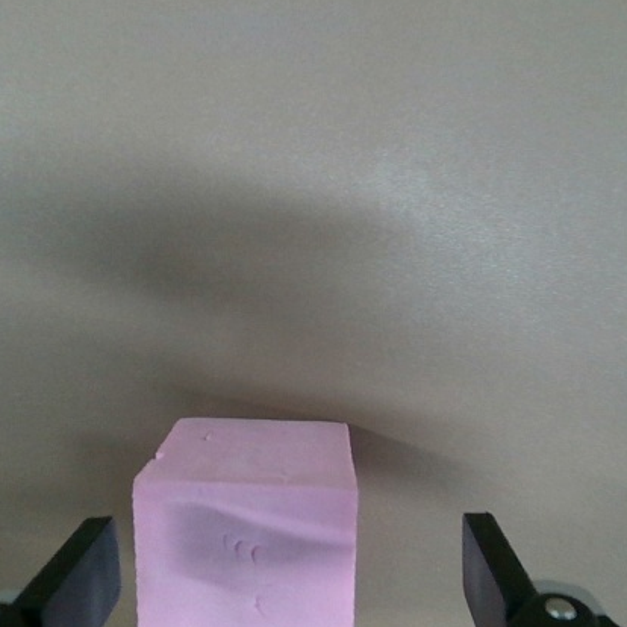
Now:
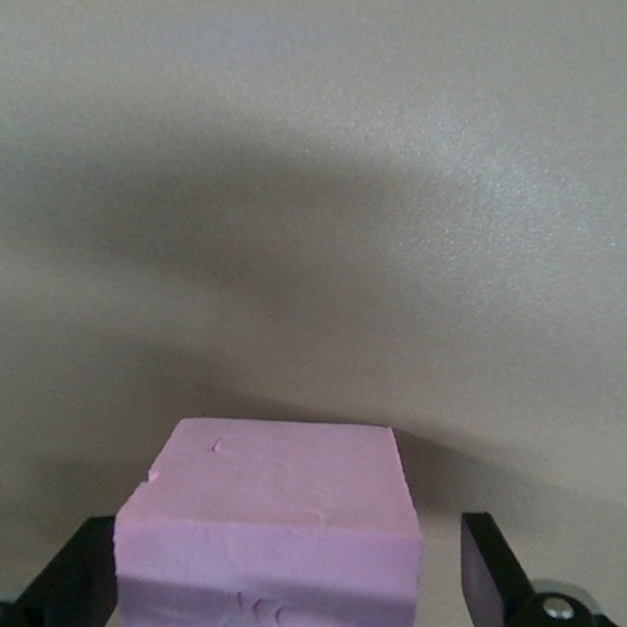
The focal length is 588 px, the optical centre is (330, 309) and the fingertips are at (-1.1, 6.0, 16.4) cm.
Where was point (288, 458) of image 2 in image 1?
[262, 443]
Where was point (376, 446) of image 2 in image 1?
[332, 435]
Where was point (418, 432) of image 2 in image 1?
[368, 426]
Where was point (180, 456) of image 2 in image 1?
[180, 443]
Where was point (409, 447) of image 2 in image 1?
[360, 438]
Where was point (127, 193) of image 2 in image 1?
[124, 229]
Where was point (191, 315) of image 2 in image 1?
[183, 332]
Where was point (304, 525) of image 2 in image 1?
[272, 484]
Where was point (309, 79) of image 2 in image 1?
[278, 128]
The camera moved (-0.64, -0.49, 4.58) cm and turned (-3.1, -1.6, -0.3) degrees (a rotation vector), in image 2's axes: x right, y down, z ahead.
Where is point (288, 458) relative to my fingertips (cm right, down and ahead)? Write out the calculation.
In image 1: (262, 443)
Lens distortion: small
With the camera's turn undone = (262, 443) rotated by (3.1, 1.6, 0.3) degrees = (279, 409)
Disparity in y = 409 - 458 = -49 px
Pixels from centre = 409 - 309 = 100 px
Depth = (focal length * move down - pixels from centre * move ahead) / disparity = (588 * (-0.49) - 100 * 4.58) / (-49) = (-288.12 - 458) / (-49) = -746.12 / (-49) = 15.2 cm
Right of the camera = (x - centre x) * depth / focal length = (288 - 330) * 15.2 / 588 = -1.1 cm
Down from the camera = (y - centre y) * depth / focal length = (458 - 309) * 15.2 / 588 = 3.9 cm
Offset = (right, down, depth) - fingertips = (-1.1, 3.9, 15.2) - (-1.1, 6.0, 16.4) = (0.0, -2.1, -1.2) cm
Would the fingertips close on that exact spot? no
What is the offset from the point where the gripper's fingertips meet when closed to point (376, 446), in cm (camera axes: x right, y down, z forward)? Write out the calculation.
In image 1: (332, 435)
Lens distortion: small
With the camera's turn undone = (332, 435) rotated by (3.1, 1.6, 0.3) degrees = (348, 402)
Disparity in y = 402 - 446 = -44 px
Pixels from centre = 402 - 309 = 93 px
Depth = (focal length * move down - pixels from centre * move ahead) / disparity = (588 * (-0.49) - 93 * 4.58) / (-44) = (-288.12 - 425.94) / (-44) = -714.06 / (-44) = 16.2 cm
Right of the camera = (x - centre x) * depth / focal length = (376 - 330) * 16.2 / 588 = 1.3 cm
Down from the camera = (y - centre y) * depth / focal length = (446 - 309) * 16.2 / 588 = 3.8 cm
Offset = (right, down, depth) - fingertips = (1.3, 3.8, 16.2) - (-1.1, 6.0, 16.4) = (2.4, -2.2, -0.2) cm
Would the fingertips close on that exact spot? no
